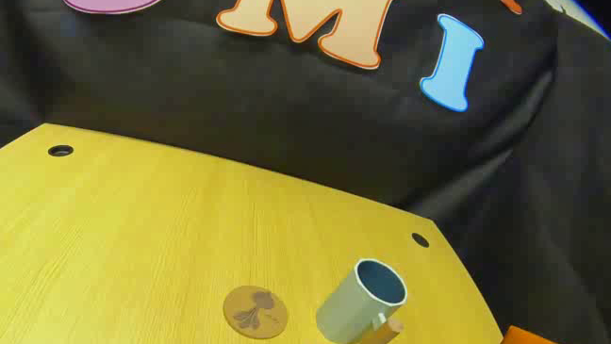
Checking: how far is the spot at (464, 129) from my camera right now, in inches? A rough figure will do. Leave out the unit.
29
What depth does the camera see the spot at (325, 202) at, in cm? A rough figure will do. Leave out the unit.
66
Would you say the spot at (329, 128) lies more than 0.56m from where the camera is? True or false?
true
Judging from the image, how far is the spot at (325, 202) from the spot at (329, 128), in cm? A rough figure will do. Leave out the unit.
19
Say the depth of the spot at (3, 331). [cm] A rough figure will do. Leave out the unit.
13
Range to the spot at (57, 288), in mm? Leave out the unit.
212
